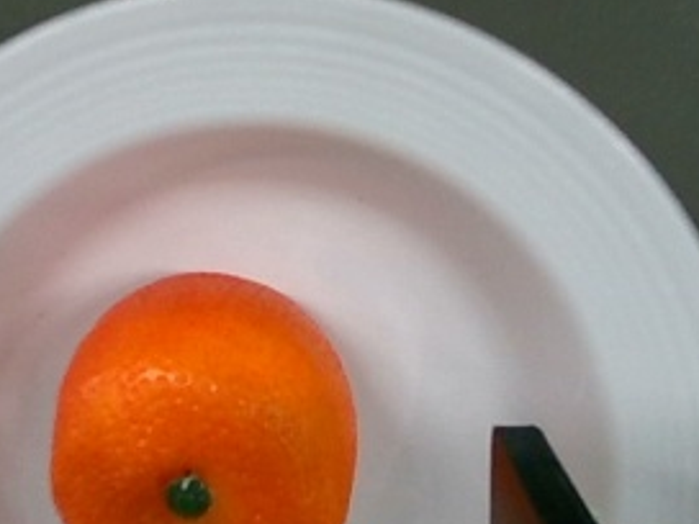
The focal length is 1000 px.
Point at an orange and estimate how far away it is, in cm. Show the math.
Pixel: (204, 417)
Edges: (55, 443), (355, 443)
Size in pixels = 355 - 55 = 300 px
Real size ≈ 6.1 cm
Distance from the camera = focal length × real size / size in pixels = 1000 × 6.1 / 300 = 20.3 cm
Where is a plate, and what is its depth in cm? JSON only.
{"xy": [330, 145], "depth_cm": 22.6}
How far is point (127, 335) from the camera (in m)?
0.204
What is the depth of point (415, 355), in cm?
24.1
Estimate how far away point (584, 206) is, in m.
0.217
